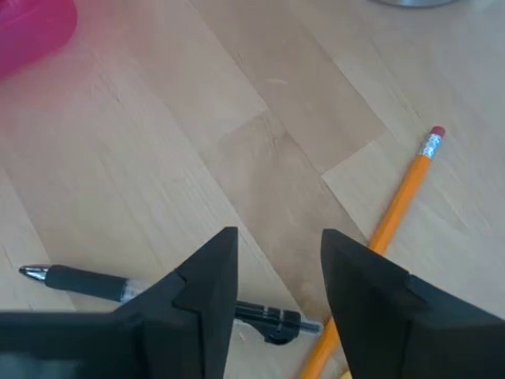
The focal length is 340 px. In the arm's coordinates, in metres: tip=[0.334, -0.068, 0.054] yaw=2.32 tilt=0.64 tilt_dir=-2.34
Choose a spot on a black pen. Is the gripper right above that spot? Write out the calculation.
Black pen: at (280, 324)
Spot straight below the gripper: (273, 261)
Gap right in the picture ≈ 0.002 m
Gap up in the picture ≈ -0.028 m
Picture right, in the arm's axes = (cos(yaw), sin(yaw)) = (cos(2.32), sin(2.32)) = (-0.681, 0.732)
Picture up, in the arm's axes = (-sin(yaw), cos(yaw)) = (-0.732, -0.681)
Move = gap right * picture right + gap up * picture up = 0.002 * (-0.681, 0.732) + (-0.028) * (-0.732, -0.681) = (0.019, 0.021) m
Goal = tip + move = (0.334, -0.068) + (0.019, 0.021) = (0.353, -0.047) m
Distance to move = sqrt(0.019^2 + 0.021^2) = 0.028 m
Lined up (within 0.02 m)? 0.028 >= 0.02, so no
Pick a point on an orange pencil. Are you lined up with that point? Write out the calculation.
Orange pencil: at (412, 179)
Spot straight below the gripper: (273, 261)
Gap right in the picture ≈ 0.072 m
Gap up in the picture ≈ 0.041 m
Picture right, in the arm's axes = (cos(yaw), sin(yaw)) = (cos(2.32), sin(2.32)) = (-0.681, 0.732)
Picture up, in the arm's axes = (-sin(yaw), cos(yaw)) = (-0.732, -0.681)
Move = gap right * picture right + gap up * picture up = 0.072 * (-0.681, 0.732) + 0.041 * (-0.732, -0.681) = (-0.079, 0.025) m
Goal = tip + move = (0.334, -0.068) + (-0.079, 0.025) = (0.255, -0.043) m
Distance to move = sqrt((-0.079)^2 + 0.025^2) = 0.083 m
Lined up (within 0.02 m)? 0.083 >= 0.02, so no
